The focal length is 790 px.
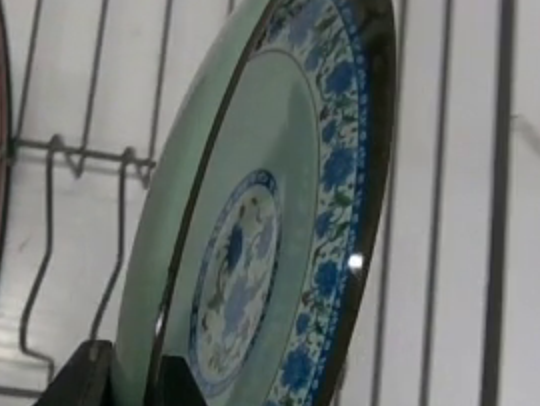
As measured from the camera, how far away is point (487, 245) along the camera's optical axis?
0.43m

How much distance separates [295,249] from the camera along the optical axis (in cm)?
22.2

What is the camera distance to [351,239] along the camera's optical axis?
0.782 ft

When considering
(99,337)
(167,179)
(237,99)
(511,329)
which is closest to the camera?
(167,179)

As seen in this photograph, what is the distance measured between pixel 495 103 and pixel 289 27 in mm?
306

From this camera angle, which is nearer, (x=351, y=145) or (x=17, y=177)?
(x=351, y=145)

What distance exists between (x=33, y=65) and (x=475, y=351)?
0.868 ft

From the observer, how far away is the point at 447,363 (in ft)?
1.34

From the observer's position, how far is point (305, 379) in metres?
0.23

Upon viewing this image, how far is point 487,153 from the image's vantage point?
1.461 ft

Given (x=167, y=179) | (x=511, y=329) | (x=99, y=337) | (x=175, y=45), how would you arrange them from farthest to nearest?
(x=511, y=329) > (x=175, y=45) > (x=99, y=337) > (x=167, y=179)

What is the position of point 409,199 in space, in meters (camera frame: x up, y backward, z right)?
(0.001, -0.424, 0.071)

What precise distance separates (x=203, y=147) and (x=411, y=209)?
12.53 inches

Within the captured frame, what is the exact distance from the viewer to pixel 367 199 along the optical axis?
237 mm

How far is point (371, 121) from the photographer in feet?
0.74

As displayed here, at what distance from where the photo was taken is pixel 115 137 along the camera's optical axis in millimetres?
378

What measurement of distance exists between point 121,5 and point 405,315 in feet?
0.69

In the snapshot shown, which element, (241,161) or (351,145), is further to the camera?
(351,145)

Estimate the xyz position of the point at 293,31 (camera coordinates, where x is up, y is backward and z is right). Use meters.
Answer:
(0.037, -0.175, 0.004)

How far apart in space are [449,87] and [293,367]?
25.9 cm

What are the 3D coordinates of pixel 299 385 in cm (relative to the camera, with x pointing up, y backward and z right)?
(-5.4, -23.1, 0.8)

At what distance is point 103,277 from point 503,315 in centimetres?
21.1

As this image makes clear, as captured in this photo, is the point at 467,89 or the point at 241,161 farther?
the point at 467,89
